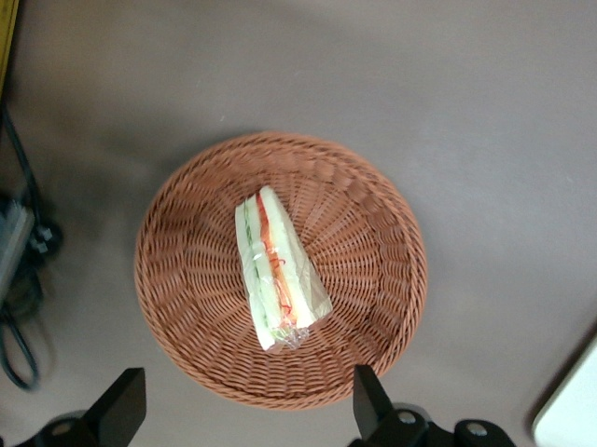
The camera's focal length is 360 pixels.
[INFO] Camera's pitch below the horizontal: 78°
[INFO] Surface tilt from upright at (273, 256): 46°
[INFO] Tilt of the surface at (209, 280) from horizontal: 6°
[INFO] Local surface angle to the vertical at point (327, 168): 27°
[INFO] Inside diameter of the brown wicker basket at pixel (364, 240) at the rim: 27 cm
